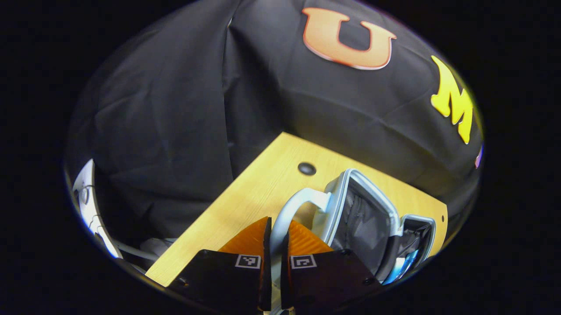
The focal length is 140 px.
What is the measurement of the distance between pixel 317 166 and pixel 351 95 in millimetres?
264

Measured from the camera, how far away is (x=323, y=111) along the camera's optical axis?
1.298ft

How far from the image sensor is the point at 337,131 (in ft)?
1.38

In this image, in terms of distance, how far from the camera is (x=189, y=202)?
0.59 m

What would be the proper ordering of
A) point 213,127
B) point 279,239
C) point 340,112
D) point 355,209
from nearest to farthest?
point 279,239 → point 355,209 → point 340,112 → point 213,127

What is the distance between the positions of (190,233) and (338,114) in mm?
507

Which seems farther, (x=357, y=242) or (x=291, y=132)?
(x=291, y=132)

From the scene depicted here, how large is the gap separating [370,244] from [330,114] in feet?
1.33

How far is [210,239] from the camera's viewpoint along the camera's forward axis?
18.9 cm

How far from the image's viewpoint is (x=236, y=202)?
10.41 inches

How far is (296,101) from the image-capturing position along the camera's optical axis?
0.41 meters

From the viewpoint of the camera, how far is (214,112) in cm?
41.3

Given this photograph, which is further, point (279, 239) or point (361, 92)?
point (361, 92)

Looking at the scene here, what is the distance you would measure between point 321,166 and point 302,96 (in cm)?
25.3

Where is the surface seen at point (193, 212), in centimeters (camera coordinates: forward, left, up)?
(62.3, 48.2, -33.3)

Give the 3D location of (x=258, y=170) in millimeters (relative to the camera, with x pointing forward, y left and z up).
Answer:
(346, 52, -30)

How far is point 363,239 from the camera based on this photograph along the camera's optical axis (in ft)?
0.62

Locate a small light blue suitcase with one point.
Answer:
(346,205)

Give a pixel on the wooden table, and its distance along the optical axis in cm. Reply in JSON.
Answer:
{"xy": [259, 192], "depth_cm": 29.7}
